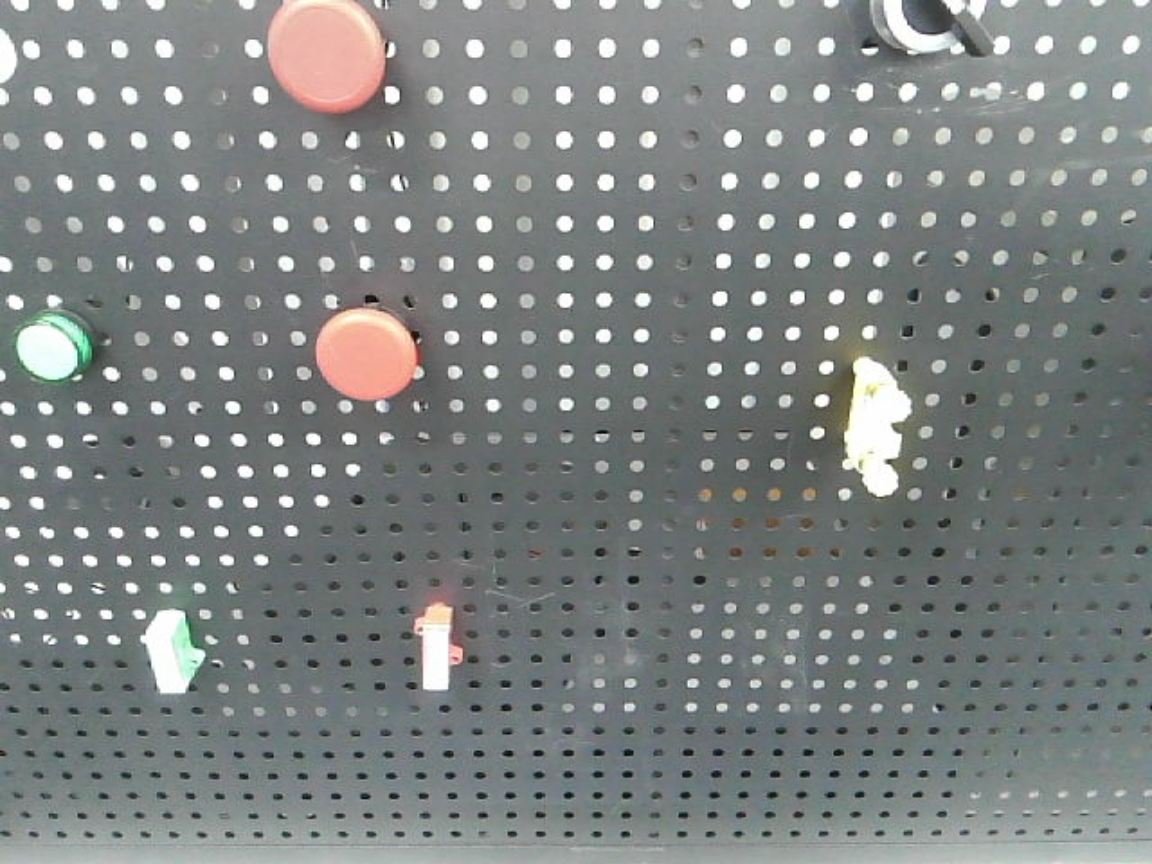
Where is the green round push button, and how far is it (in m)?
(51, 346), 0.352 m
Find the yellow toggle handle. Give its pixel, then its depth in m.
(882, 402), 0.344 m
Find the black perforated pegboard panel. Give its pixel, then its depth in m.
(639, 258), 0.353 m
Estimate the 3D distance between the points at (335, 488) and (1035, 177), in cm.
31.7
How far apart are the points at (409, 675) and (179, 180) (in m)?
0.254
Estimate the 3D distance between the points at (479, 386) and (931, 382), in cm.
19.5
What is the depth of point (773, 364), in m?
0.373
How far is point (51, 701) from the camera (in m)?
0.454
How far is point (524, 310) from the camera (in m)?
0.363
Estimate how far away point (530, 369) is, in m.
0.374
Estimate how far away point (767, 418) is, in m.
0.386
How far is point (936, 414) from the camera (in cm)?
39.0
